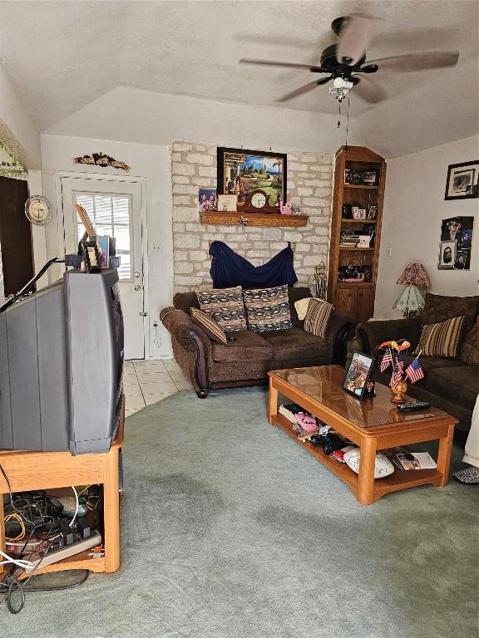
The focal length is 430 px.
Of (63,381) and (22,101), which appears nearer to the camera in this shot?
(63,381)

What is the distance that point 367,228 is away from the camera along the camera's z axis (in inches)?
213

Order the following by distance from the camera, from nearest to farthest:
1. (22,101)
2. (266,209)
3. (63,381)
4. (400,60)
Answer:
(63,381) → (400,60) → (22,101) → (266,209)

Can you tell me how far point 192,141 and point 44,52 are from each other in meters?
2.23

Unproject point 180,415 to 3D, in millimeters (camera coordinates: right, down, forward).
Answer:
(-458, 746, 3322)

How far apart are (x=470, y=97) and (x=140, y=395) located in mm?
3770

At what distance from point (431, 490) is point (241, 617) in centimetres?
132

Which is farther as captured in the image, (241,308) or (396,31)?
(241,308)

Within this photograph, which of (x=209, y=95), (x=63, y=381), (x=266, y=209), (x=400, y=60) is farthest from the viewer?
(x=266, y=209)

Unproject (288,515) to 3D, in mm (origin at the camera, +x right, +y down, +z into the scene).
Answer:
(240, 956, 2098)

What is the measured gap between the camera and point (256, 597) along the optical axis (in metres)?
1.59

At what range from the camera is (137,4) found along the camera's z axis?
8.17ft

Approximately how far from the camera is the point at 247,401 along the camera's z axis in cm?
367

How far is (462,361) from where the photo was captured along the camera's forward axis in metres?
3.29

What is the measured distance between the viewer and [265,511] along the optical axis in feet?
6.99

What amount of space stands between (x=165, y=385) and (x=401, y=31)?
3.28 meters

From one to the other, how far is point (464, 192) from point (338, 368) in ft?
7.53

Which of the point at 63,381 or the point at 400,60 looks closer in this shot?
the point at 63,381

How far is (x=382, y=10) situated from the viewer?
2533mm

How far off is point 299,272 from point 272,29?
2.89 metres

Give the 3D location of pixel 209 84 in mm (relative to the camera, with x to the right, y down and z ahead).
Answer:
(-267, -2063, 3791)

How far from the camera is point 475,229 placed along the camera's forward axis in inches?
159

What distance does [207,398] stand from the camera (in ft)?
12.3
